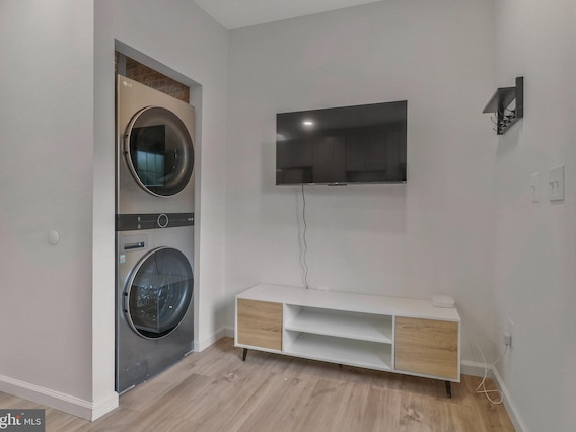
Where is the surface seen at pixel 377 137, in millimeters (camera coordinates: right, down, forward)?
(638, -557, 2185)

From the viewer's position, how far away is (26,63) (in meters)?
1.99

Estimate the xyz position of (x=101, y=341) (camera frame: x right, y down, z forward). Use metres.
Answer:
(-1.06, 0.72, 1.82)

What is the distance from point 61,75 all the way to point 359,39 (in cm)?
208

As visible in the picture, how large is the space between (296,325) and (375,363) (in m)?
0.60

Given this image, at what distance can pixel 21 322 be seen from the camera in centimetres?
201

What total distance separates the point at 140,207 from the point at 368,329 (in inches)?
69.5

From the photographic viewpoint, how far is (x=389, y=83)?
238cm

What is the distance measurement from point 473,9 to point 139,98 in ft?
7.83

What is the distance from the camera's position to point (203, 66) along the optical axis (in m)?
2.62

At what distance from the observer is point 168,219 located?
7.60 feet

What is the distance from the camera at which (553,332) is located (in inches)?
47.1

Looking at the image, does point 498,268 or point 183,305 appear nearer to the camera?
point 498,268

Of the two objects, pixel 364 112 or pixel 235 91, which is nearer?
pixel 364 112

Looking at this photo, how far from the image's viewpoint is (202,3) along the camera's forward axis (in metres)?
2.53

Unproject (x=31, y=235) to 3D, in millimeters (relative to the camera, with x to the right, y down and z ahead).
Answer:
(-1570, 121, 1974)

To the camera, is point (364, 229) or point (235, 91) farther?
point (235, 91)

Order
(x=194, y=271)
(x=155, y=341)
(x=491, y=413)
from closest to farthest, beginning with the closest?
1. (x=491, y=413)
2. (x=155, y=341)
3. (x=194, y=271)

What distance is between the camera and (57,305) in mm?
1884

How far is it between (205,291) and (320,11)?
254 cm

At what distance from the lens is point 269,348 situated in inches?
91.2

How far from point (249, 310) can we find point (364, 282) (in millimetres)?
921

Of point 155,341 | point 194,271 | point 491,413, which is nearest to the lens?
point 491,413
